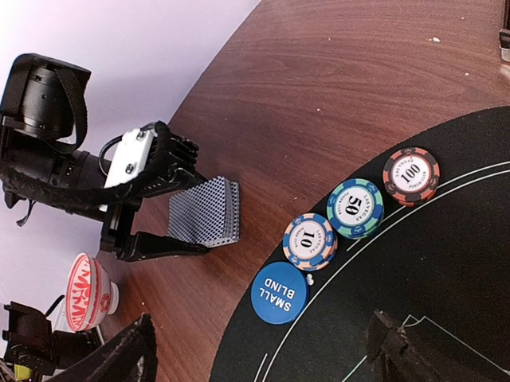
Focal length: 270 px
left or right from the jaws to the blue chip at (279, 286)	Right.
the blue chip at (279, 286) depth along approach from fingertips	85 mm.
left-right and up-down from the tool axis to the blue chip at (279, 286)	13 mm to the right, 57 mm down.
